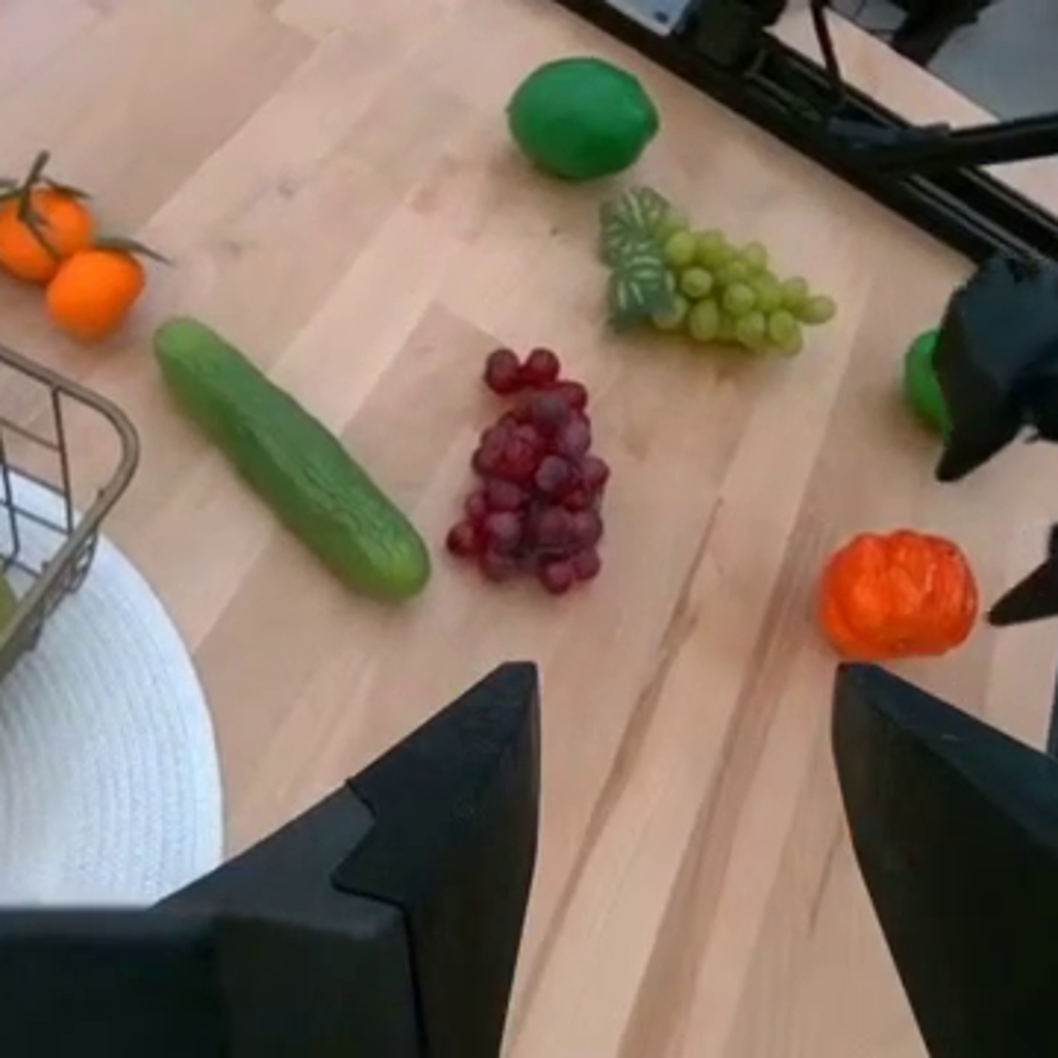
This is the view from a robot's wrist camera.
### If you stood in front of the camera, facing it, which way, left or right, would you turn your head to look straight at the cucumber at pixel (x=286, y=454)?
Right

### After a pan to centre the cucumber that goes twice as far as needed, on which side of centre does the cucumber end up, right or left?
Right

